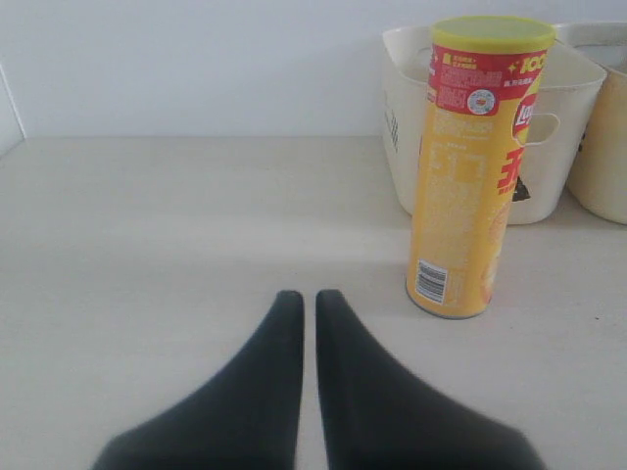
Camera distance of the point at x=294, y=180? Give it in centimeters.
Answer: 56.8 centimeters.
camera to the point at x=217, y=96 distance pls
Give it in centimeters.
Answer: 65.4 centimeters.
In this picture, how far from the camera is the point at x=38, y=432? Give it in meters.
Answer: 0.296 meters.
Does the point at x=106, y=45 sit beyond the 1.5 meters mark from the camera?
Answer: No.
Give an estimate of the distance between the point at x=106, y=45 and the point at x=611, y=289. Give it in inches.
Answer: 24.4 inches.
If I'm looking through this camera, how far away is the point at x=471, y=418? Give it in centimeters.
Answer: 6.2 centimeters.
